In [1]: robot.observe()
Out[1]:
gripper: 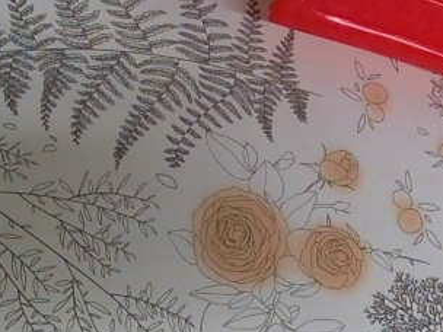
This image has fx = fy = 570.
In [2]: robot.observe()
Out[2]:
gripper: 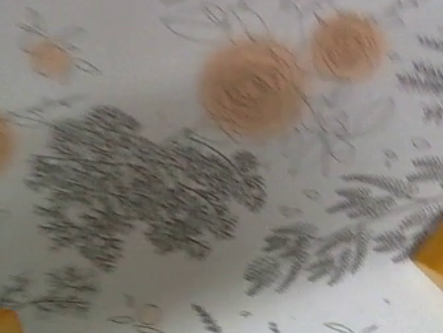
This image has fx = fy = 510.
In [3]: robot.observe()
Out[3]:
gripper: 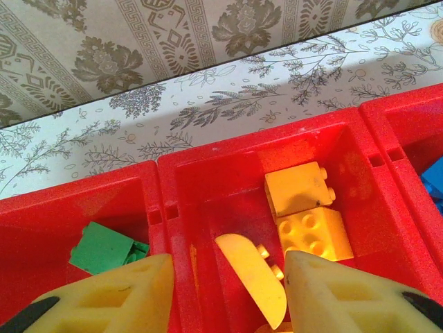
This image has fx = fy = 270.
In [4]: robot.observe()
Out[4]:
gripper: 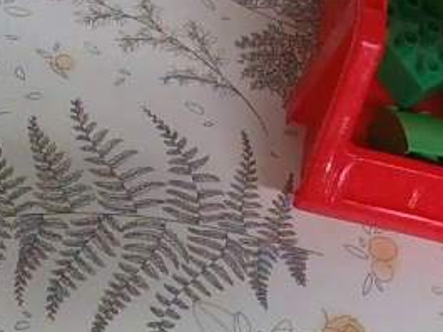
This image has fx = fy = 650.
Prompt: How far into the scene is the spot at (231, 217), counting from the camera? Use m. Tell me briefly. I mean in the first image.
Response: 0.227 m from the camera.

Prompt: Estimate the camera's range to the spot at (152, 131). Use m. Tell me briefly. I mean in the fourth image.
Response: Close to 0.275 m.

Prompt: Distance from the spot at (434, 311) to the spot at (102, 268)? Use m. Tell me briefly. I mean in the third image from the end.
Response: 0.121 m or so.

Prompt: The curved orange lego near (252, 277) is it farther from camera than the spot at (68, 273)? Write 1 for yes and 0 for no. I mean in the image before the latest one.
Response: 0

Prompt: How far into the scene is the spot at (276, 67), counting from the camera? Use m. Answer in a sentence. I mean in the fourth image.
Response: It's about 0.308 m away.

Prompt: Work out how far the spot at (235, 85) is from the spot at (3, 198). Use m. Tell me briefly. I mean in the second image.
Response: About 0.095 m.

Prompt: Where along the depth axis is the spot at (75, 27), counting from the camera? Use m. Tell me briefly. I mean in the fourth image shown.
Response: 0.288 m, roughly.

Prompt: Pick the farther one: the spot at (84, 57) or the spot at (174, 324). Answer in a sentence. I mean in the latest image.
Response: The spot at (84, 57) is the more distant one.

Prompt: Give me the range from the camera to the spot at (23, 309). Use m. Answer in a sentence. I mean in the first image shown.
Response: I'd say 0.190 m.

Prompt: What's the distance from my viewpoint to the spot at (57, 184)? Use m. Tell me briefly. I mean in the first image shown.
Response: About 0.210 m.

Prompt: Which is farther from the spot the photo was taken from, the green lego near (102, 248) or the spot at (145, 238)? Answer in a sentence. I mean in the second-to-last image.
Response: The spot at (145, 238) is the more distant one.

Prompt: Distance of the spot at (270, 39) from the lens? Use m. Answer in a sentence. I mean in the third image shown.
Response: The spot at (270, 39) sits about 0.285 m away.

